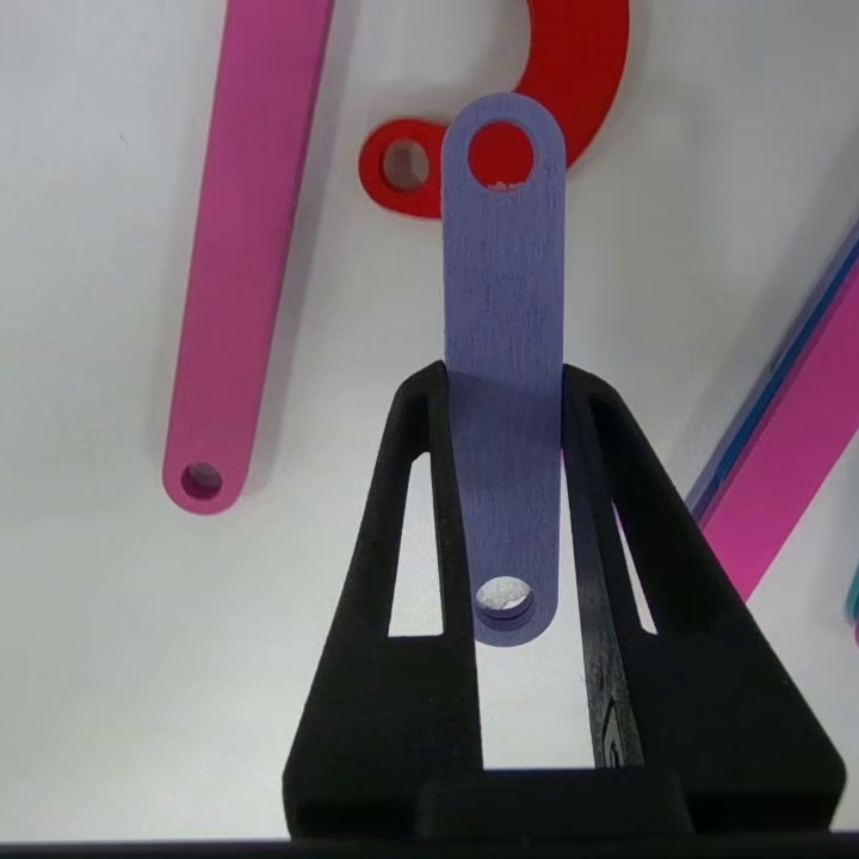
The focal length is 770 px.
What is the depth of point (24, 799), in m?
0.20
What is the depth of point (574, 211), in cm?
16.1
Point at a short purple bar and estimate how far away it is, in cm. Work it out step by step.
Pixel: (505, 311)
Opposite edges: (504, 93), (504, 646)
Span in pixels = 646 - 93 = 553 px
Real span ≈ 8.8 cm
Distance = focal length × real span / span in pixels = 770 × 8.8 / 553 = 12.3 cm
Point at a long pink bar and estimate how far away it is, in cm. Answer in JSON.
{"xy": [245, 251], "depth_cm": 15.4}
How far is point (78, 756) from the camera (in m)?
0.20
